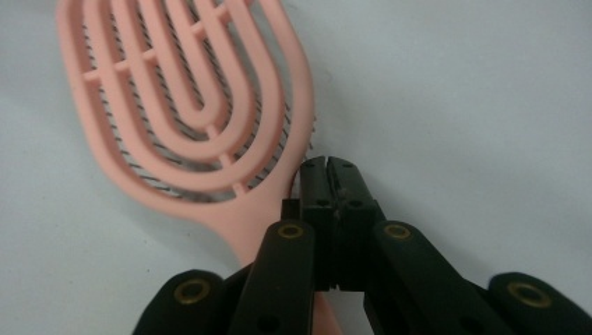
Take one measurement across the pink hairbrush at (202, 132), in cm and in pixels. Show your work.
Actual span ≈ 6.5 cm
Opposite edges: (85, 132), (310, 132)
Span in pixels = 310 − 85 = 225 px
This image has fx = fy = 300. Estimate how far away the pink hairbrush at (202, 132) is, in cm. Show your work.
Depth = focal length × actual span / span in pixels = 300 × 6.5 / 225 = 8.7 cm
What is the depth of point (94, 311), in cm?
10.4
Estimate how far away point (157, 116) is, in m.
0.086
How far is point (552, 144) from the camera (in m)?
0.136
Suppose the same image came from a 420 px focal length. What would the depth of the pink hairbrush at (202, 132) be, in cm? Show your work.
Depth = focal length × actual span / span in pixels = 420 × 6.5 / 225 = 12.1 cm
